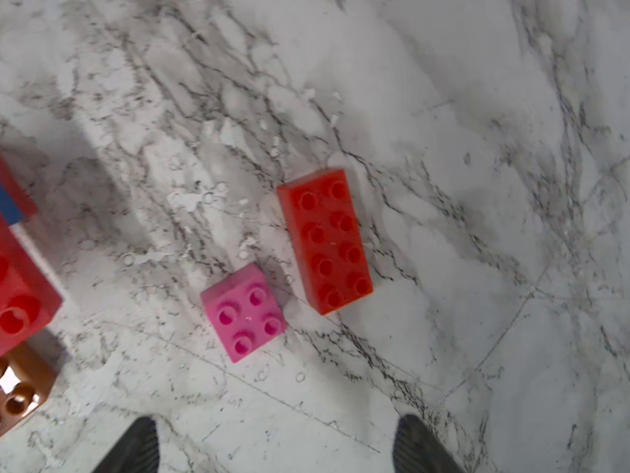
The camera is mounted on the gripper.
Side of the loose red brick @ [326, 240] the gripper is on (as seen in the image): left
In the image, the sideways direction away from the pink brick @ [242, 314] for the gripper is right.
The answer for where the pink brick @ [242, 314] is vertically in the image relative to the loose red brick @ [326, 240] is down.
